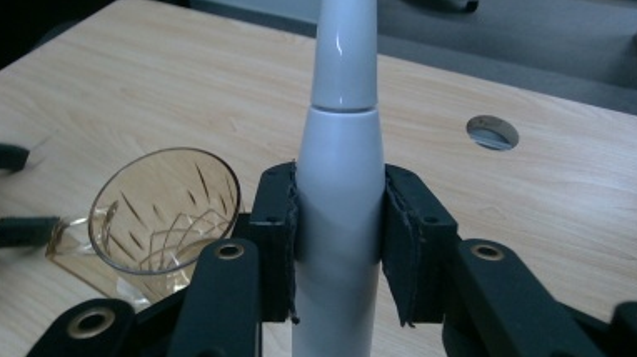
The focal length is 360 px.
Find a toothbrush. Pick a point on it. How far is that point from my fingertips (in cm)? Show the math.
Where the fingertips would meet: at (333, 191), depth: about 11.2 cm
Toothbrush: at (341, 214), depth: about 8.6 cm
Forward = object depth - fingertip depth = 8.6 - 11.2 = -2.6 cm
Right of the fingertips: about 0.0 cm
Down from the fingertips: about 0.4 cm
Total distance = sqrt(forward^2 + right^2 + down^2) = sqrt((-2.6)^2 + 0.0^2 + 0.4^2) = 2.6 cm
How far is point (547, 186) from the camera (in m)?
0.312
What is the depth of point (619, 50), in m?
1.373
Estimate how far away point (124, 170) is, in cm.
19.9
